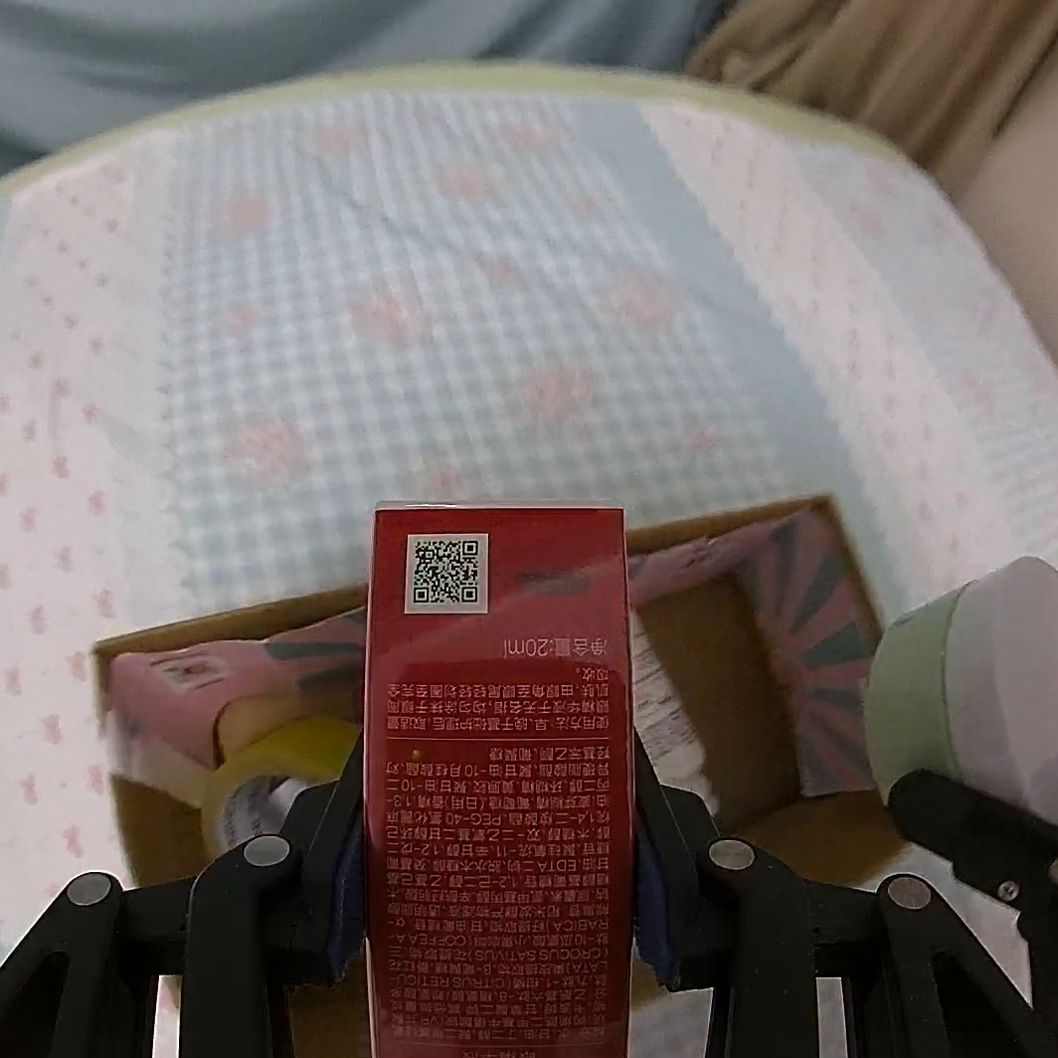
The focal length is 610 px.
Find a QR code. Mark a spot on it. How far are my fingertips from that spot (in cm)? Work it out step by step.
Where the fingertips would meet: pixel (496, 755), depth ≈ 13.1 cm
QR code: pixel (448, 565), depth ≈ 9.8 cm
Ahead = object depth − fingertip depth = 9.8 − 13.1 = -3.3 cm
Right of the fingertips ≈ -0.8 cm
Down from the fingertips ≈ -4.0 cm
Distance = √(ahead² + right² + down²) = √((-3.3)² + (-0.8)² + (-4.0)²) = 5.2 cm
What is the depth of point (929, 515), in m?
0.372
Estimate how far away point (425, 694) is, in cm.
9.4
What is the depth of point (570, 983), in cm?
8.1
